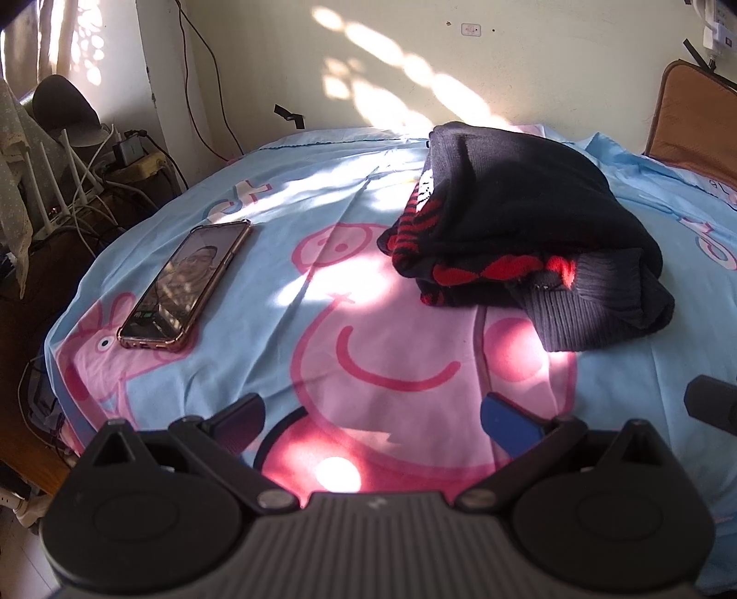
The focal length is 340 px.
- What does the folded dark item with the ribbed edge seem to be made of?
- It seems to be made of knitted fabric.
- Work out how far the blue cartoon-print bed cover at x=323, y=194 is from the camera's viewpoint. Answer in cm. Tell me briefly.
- The camera is separated from the blue cartoon-print bed cover at x=323, y=194 by 37.0 cm.
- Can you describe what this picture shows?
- A gripper's black jaws reach toward a bed with a blue and pink cartoon-print cover, where a phone and a folded dark garment with red details lie in patches of sunlight.
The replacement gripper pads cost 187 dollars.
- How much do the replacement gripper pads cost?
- The replacement gripper pads cost 187 dollars.
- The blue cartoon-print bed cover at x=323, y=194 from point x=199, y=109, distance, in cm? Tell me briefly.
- Between the blue cartoon-print bed cover at x=323, y=194 and point x=199, y=109, the distance is 51.1 cm.
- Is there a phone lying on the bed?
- Yes, a phone is lying on the left side of the bed.
